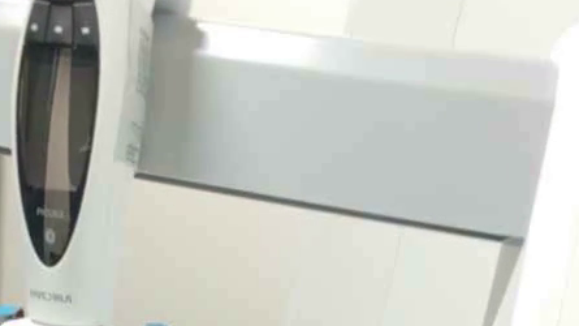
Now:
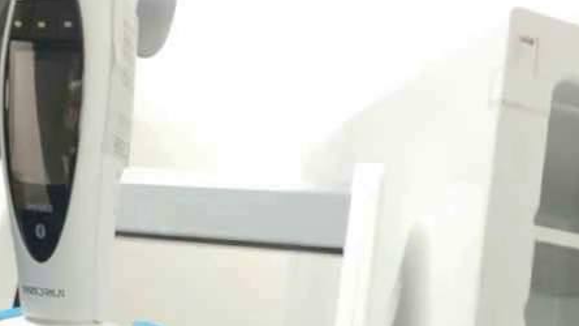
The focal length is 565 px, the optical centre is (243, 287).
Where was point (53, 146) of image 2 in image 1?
moved
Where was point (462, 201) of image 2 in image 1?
out of view
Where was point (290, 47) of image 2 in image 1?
out of view
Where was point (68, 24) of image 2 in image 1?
moved
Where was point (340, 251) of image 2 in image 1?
[506, 238]
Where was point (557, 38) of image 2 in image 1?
out of view
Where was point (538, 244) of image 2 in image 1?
out of view
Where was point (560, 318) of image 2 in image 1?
out of view
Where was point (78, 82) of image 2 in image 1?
moved
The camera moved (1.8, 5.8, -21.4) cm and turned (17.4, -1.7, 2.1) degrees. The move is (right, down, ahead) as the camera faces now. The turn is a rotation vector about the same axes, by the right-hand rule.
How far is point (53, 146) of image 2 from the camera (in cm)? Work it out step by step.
In image 1: it moved, so can't triangulate
Estimated depth: about 10.7 cm
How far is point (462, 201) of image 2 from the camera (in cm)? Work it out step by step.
In image 1: out of view, so can't triangulate
Estimated depth: about 34.6 cm
